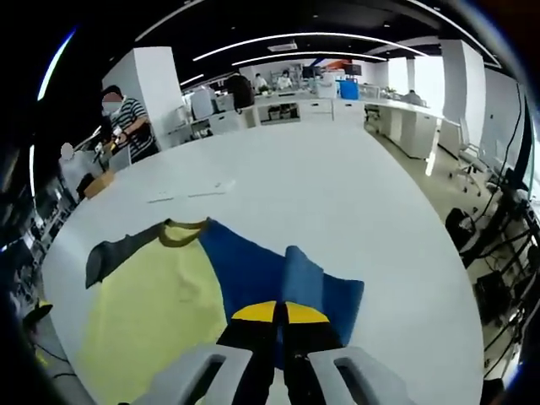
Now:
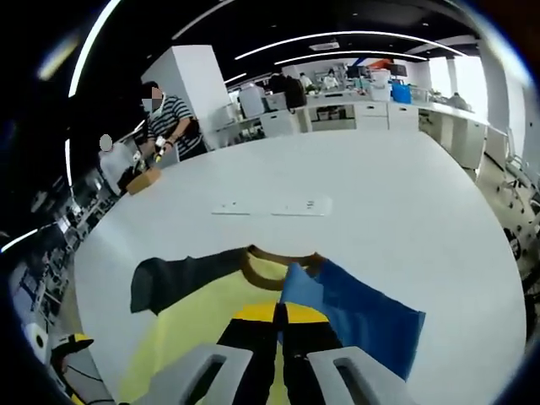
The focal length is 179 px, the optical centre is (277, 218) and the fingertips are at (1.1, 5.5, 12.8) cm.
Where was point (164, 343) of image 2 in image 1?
[107, 303]
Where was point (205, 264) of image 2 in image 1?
[136, 238]
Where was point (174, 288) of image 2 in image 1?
[115, 260]
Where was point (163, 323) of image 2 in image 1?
[106, 287]
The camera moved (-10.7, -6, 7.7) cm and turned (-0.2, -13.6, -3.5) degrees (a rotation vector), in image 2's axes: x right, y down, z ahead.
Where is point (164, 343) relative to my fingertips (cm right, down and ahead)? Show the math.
In image 1: (107, 303)
Lens distortion: too large to triangulate
Depth by eye ≈ 19.4 cm
Right of the camera ≈ -18.5 cm
Down from the camera ≈ 20.4 cm
Offset = (right, down, depth) − fingertips = (-18.5, 20.4, 19.4) − (1.1, 5.5, 12.8) = (-19.6, 14.9, 6.6) cm
Would closing now pinch that exact spot? no
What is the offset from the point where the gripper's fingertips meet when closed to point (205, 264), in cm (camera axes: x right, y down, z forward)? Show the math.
In image 1: (136, 238)
Lens distortion: significant, but it mostly cancels in the depth
Without the rotation = (136, 238) rotated by (0.2, 13.6, 3.5) degrees = (194, 228)
Shift in y = 228 − 264 = -36 px
Pixels from centre = 228 − 218 = 10 px
Depth = (focal length × move down − pixels from centre × move ahead) ÷ shift = (179 × (-6) − 10 × 7.7) ÷ (-36) = (-1074 − 77) ÷ (-36) = -1151 ÷ (-36) = 32.0 cm
Right of the camera ≈ -13.9 cm
Down from the camera ≈ 8.8 cm
Offset = (right, down, depth) − fingertips = (-13.9, 8.8, 32.0) − (1.1, 5.5, 12.8) = (-15.0, 3.3, 19.2) cm
Would closing now pinch that exact spot? no
